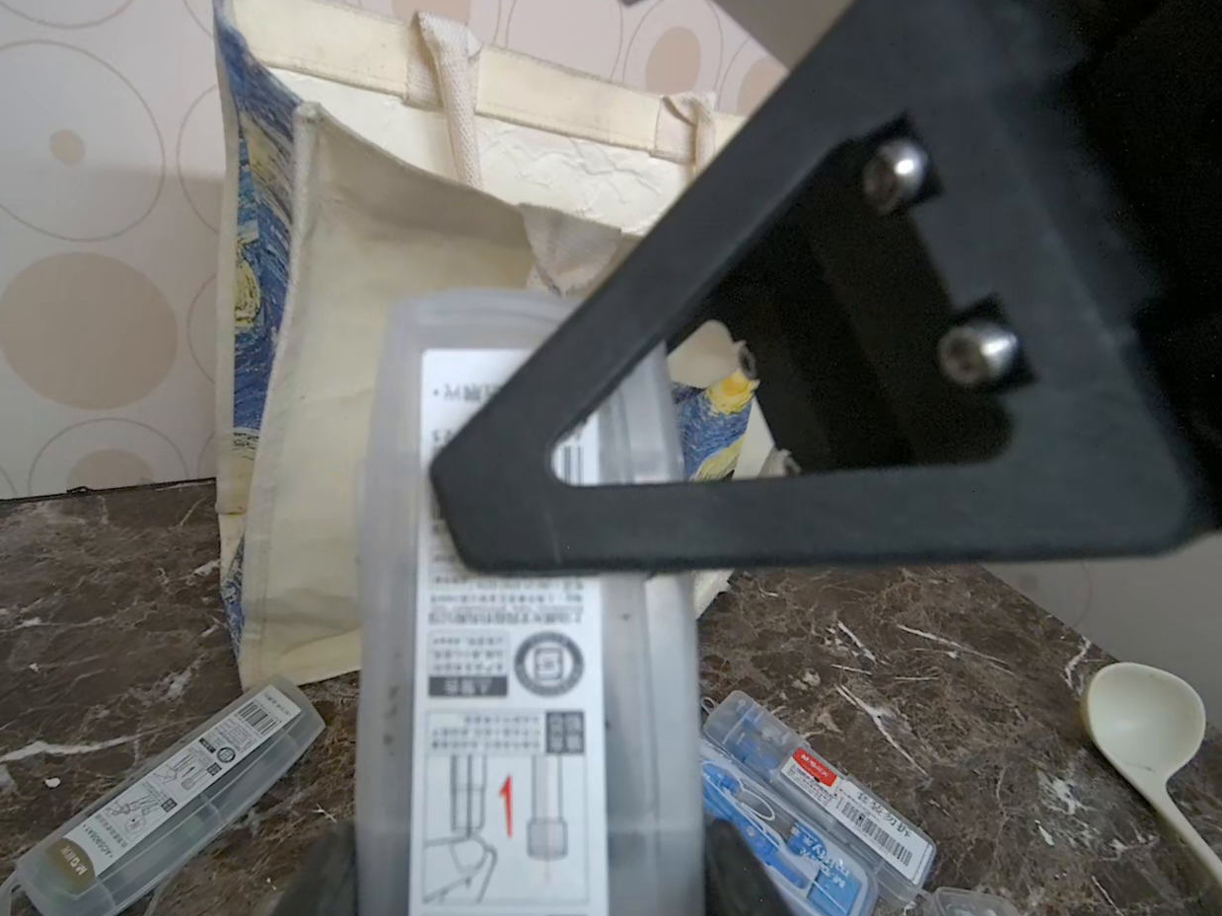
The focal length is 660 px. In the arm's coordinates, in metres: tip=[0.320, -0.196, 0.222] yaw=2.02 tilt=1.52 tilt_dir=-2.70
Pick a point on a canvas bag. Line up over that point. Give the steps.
Canvas bag: pixel (360, 251)
Going straight down, the gripper lands at: (522, 857)
Error right in the picture ≈ -0.061 m
Error up in the picture ≈ 0.168 m
Picture right, in the arm's axes = (cos(yaw), sin(yaw)) = (cos(2.02), sin(2.02)) = (-0.434, 0.901)
Picture up, in the arm's axes = (-sin(yaw), cos(yaw)) = (-0.901, -0.434)
Move = error right × picture right + error up × picture up = -0.061 × (-0.434, 0.901) + 0.168 × (-0.901, -0.434) = (-0.125, -0.128) m
Goal = tip + move = (0.320, -0.196) + (-0.125, -0.128) = (0.195, -0.324) m
Distance to move = √((-0.125)² + (-0.128)²) = 0.179 m
Lined up to begin with (within 0.02 m)? 0.179 ≥ 0.02, so no
